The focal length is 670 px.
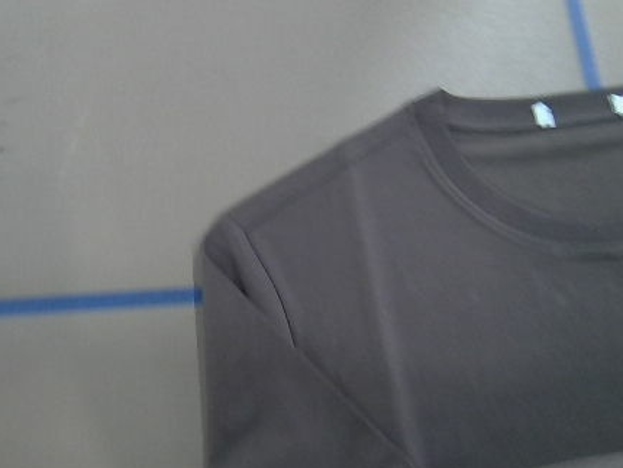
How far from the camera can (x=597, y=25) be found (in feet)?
1.520

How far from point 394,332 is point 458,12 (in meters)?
0.217

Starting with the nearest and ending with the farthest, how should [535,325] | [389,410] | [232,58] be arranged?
[389,410] → [535,325] → [232,58]

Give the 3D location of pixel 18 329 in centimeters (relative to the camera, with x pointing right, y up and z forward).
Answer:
(-16.8, -5.5, 37.2)

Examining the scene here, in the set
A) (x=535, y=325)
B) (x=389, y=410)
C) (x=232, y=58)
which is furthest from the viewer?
(x=232, y=58)

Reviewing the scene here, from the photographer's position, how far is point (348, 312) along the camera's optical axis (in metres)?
0.390

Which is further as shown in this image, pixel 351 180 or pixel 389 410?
pixel 351 180

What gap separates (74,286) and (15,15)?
188mm

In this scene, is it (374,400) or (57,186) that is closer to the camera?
(374,400)

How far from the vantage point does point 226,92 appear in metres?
0.429

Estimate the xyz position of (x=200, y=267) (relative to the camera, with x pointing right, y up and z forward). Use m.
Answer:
(-0.065, -0.020, 0.393)

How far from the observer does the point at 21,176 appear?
0.401 metres

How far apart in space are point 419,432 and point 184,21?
0.294 metres

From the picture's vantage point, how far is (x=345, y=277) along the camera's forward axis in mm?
396

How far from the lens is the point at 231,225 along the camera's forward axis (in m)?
0.400

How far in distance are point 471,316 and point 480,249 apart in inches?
1.61

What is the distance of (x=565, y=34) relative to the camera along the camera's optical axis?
1.507 feet

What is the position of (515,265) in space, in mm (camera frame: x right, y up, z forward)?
(119, -19, 407)

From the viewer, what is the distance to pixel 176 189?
0.407 m

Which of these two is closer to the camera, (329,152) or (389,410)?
(389,410)

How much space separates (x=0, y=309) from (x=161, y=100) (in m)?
0.161

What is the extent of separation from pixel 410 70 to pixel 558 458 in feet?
0.812

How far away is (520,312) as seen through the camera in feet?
1.307
